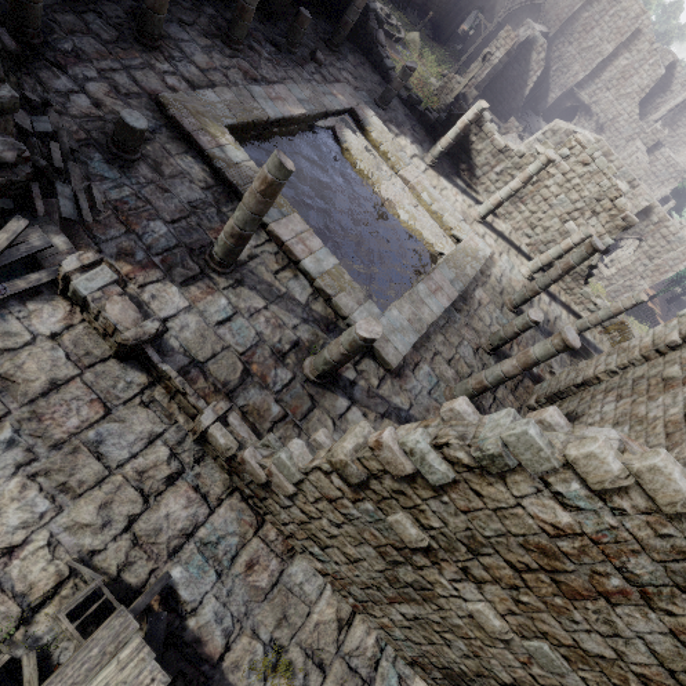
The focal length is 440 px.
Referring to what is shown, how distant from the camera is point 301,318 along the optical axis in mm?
11226

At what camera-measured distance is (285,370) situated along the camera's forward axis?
1018cm

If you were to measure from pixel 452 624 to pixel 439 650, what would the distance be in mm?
1048

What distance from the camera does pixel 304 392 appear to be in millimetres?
10215

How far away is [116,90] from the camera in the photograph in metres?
11.3

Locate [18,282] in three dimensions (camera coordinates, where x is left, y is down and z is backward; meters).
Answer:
(5.55, -1.04, -7.54)

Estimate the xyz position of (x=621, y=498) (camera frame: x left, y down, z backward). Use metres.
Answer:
(-2.74, 1.53, -4.35)

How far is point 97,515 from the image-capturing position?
6.81 meters

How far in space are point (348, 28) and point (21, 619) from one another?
22.8 metres

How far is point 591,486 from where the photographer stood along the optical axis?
14.4 feet

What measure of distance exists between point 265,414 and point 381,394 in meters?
3.50

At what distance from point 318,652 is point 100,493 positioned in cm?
460

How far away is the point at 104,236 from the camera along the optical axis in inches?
355

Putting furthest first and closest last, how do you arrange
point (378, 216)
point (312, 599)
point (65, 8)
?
point (378, 216)
point (65, 8)
point (312, 599)

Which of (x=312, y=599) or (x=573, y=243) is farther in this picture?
(x=573, y=243)

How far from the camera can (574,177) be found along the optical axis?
66.2 ft

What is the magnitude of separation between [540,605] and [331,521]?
10.4ft

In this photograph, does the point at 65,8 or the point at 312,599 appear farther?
the point at 65,8

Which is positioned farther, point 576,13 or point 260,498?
point 576,13

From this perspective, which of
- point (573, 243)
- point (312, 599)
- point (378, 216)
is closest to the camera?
point (312, 599)

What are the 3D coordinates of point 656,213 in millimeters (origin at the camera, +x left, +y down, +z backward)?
(-20686, -8567, -29224)

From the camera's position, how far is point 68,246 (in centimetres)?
835

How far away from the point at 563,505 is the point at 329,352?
19.5 feet
